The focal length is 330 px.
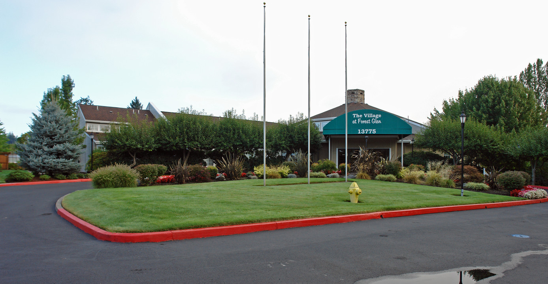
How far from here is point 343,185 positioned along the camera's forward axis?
55.4ft

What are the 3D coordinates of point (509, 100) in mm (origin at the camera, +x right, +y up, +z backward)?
(24635, 4327, -34625)

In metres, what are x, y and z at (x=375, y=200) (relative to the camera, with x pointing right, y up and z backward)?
(3.59, -2.07, -11.73)

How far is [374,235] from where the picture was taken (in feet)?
23.2

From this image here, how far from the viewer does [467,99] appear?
123 ft

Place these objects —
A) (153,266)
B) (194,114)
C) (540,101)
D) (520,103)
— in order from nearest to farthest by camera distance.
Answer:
(153,266) → (194,114) → (520,103) → (540,101)

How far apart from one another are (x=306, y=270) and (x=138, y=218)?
4.72 meters

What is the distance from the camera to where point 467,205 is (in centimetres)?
1159

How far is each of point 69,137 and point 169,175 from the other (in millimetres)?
10365

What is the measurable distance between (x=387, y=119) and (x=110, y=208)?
22026 millimetres

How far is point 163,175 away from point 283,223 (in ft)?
41.2

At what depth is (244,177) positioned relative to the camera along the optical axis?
22266 mm

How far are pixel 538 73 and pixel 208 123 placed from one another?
49.4m

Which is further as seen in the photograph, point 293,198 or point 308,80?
point 308,80

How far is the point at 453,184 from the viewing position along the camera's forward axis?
18.5 metres

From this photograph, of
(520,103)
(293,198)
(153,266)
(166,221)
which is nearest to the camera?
(153,266)

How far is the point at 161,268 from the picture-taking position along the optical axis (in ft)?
15.7

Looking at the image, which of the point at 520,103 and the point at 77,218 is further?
the point at 520,103

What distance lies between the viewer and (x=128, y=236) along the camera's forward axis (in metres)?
6.36

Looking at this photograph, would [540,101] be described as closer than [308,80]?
No

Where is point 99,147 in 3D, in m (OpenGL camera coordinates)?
(-14.75, -0.48, -27.91)

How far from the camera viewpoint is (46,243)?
6.25 meters

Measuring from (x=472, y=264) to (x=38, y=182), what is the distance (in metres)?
23.0
